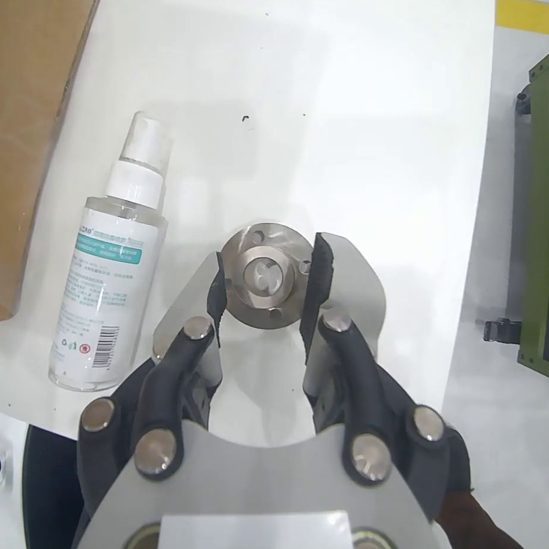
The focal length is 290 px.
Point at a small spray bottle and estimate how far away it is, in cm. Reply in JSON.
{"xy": [123, 227], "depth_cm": 13.5}
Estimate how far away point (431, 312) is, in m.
0.144
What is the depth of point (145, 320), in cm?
16.7
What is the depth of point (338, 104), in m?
0.151
